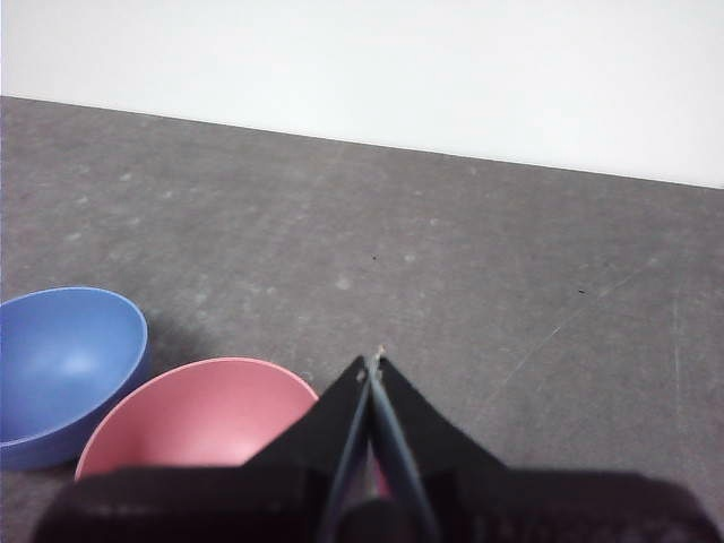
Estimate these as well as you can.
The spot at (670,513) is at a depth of 0.05 meters.
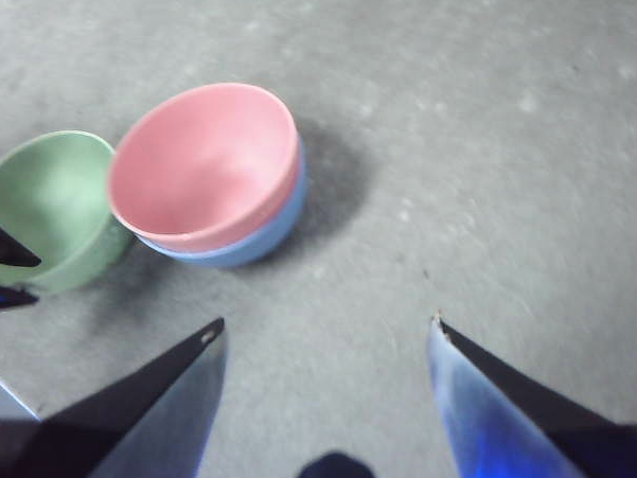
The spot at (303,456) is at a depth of 0.33 meters.
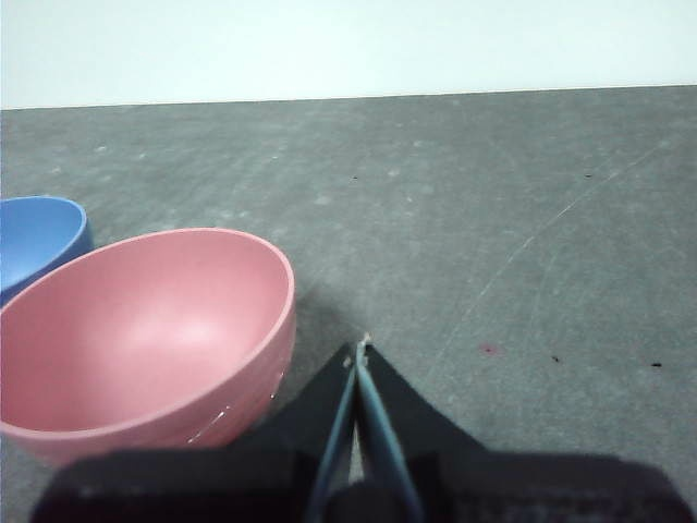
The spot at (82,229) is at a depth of 0.31 meters.
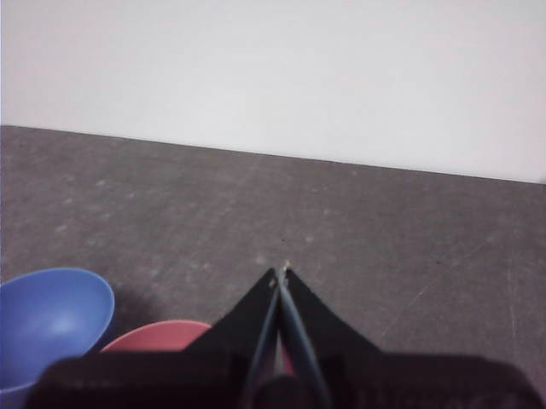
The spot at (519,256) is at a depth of 0.56 meters.
